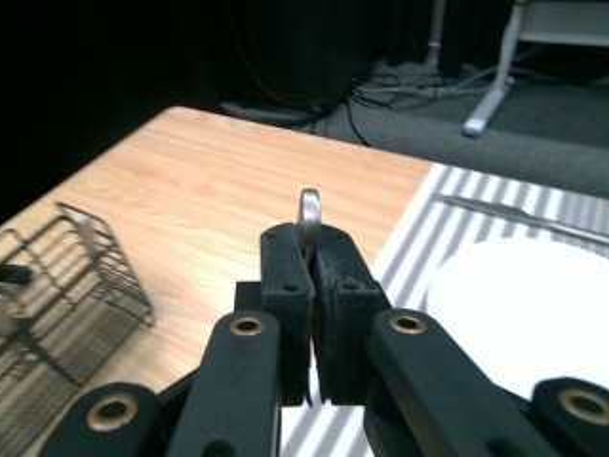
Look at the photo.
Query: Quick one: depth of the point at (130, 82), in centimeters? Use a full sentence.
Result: The point at (130, 82) has a depth from the camera of 154 cm.
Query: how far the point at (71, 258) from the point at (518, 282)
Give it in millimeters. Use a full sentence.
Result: The direct distance between the point at (71, 258) and the point at (518, 282) works out to 508 mm.
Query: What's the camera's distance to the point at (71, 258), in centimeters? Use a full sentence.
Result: The point at (71, 258) lies at roughly 50 cm from the camera.
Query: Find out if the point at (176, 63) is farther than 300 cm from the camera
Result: no
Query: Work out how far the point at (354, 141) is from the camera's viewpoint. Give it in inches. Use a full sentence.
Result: The distance from the camera to the point at (354, 141) is 70 in.
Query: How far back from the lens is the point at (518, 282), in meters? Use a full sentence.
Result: Measured from the camera, the point at (518, 282) is 0.42 m away.
